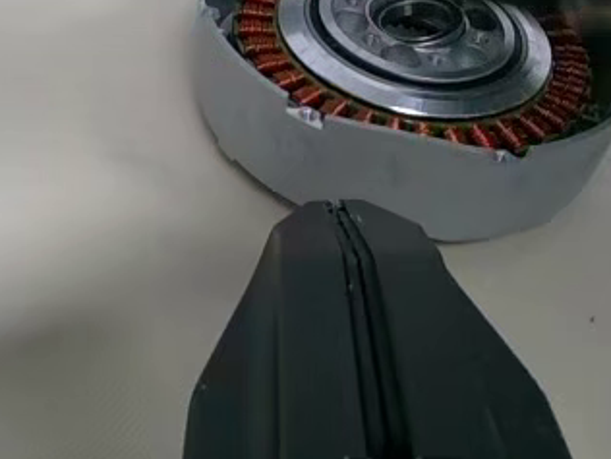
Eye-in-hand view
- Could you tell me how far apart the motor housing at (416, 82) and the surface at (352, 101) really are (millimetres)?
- Straight line: 14 mm.
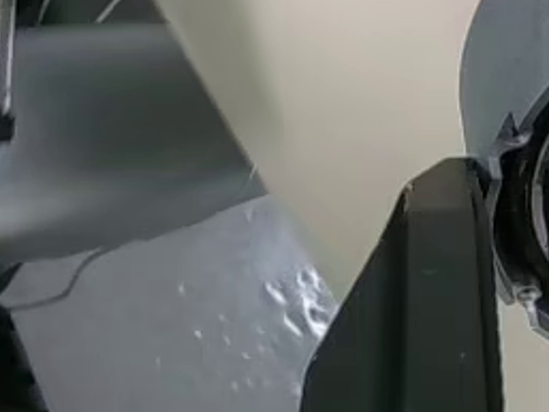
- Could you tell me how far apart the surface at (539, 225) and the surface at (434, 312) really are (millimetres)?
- Straight line: 35 mm.
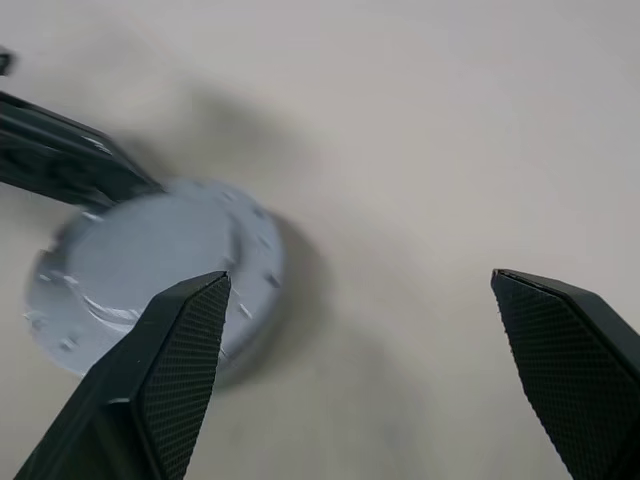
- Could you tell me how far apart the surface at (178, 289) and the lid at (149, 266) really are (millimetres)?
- Straight line: 72 mm.
